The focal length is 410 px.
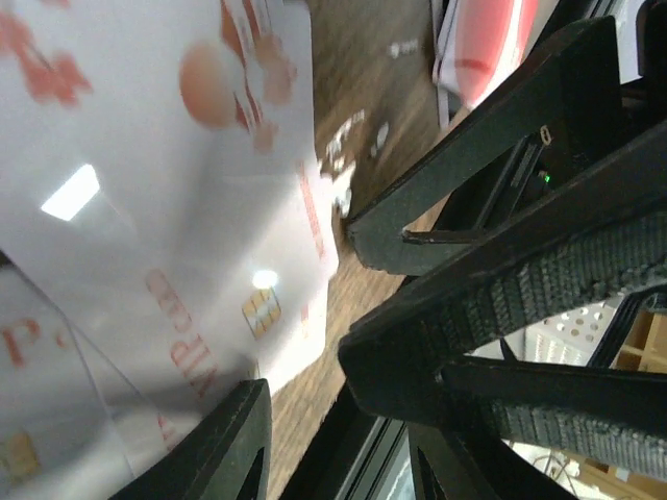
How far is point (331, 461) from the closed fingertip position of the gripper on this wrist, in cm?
8.8

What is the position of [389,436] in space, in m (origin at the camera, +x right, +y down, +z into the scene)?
(0.025, 0.088, 0.196)

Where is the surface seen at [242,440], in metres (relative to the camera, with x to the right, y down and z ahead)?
(-0.017, 0.034, 0.074)

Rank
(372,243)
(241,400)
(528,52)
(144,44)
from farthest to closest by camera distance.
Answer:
(528,52)
(372,243)
(241,400)
(144,44)

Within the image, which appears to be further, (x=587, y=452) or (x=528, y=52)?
(x=528, y=52)

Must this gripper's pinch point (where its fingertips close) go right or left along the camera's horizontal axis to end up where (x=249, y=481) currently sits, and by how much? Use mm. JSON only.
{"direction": "left", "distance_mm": 19}

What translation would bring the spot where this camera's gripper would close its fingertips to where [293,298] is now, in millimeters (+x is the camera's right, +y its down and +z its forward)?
(-11, -24, 5)

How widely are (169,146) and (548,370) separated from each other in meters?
0.069

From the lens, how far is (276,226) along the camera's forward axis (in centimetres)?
8.8

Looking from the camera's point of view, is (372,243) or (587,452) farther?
(372,243)

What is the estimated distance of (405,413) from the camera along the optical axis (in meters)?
0.066

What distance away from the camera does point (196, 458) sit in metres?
0.059

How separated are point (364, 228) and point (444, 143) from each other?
0.096 ft

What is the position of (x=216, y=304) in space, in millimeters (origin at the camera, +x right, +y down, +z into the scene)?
(-24, 10, 80)

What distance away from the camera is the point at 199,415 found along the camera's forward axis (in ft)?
0.283

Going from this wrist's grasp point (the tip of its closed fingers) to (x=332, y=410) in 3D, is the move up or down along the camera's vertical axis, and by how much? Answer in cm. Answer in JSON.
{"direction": "down", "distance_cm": 2.7}

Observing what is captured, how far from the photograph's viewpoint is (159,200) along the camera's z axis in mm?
64

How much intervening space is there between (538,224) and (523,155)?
0.204 meters

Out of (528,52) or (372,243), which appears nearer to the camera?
(372,243)

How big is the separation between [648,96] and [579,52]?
0.064 ft

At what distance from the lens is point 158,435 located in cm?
7.9

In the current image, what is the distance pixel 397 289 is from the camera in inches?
6.10

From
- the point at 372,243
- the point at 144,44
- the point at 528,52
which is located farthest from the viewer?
the point at 528,52

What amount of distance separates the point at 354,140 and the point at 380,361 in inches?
2.39

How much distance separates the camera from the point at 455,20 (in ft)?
0.394

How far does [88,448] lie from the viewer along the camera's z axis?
0.067 metres

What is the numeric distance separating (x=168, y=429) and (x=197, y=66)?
0.221 ft
